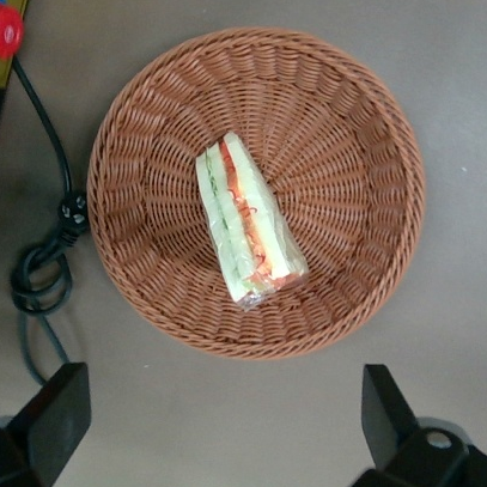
Query: From the camera's view, to reach the sandwich, which way must the basket at (339, 192) travel horizontally?
A) right
B) left
Result: B
Query: Check this for me: is the basket at (339, 192) narrower than 10 centimetres?
A) No
B) Yes
Result: A
